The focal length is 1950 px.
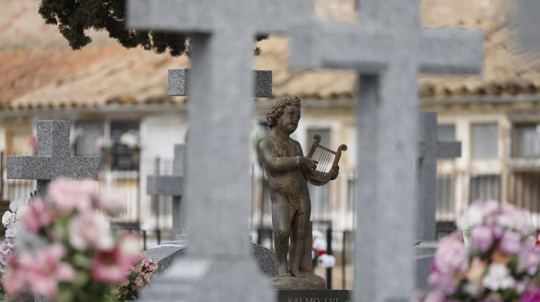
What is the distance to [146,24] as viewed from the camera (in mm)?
9495

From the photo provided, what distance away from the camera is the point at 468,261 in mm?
9610

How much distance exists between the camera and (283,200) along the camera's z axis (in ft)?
51.4

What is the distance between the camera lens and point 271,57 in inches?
1812

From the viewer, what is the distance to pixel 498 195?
40.0 m

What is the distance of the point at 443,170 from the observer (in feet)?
135

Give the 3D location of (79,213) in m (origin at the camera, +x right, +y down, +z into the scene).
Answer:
(-0.89, 0.29, 9.07)

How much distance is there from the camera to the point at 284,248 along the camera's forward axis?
15.8m

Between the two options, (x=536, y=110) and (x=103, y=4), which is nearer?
(x=103, y=4)

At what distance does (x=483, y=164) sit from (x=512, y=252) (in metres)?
31.9

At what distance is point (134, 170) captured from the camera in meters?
47.8

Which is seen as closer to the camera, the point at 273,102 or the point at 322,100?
the point at 273,102

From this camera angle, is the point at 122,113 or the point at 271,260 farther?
the point at 122,113

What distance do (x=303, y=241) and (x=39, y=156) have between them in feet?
9.52

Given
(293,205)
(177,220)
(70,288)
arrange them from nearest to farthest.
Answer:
(70,288), (293,205), (177,220)

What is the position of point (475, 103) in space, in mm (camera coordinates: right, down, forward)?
(4251, -988, 40366)

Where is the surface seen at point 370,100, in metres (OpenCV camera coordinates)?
(0.51, -0.26, 9.92)

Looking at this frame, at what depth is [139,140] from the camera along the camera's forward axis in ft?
153

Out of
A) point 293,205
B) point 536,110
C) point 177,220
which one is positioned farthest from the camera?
point 536,110

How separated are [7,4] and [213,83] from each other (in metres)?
51.0

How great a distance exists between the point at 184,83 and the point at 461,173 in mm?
23106

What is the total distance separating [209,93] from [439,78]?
31.5 meters

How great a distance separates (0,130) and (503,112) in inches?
608
